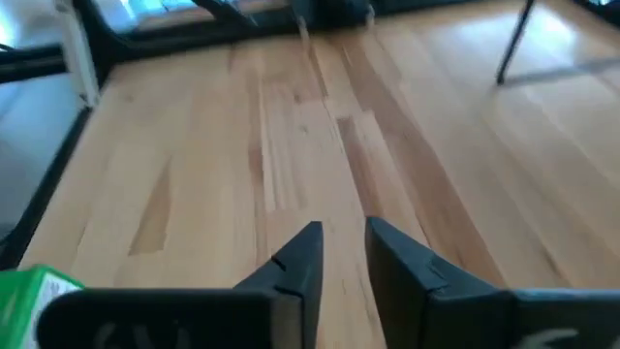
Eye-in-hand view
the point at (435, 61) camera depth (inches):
16.7
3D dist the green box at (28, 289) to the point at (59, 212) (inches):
9.0
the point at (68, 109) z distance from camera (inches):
17.1
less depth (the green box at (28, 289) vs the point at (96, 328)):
point at (96, 328)
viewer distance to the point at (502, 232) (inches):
10.2
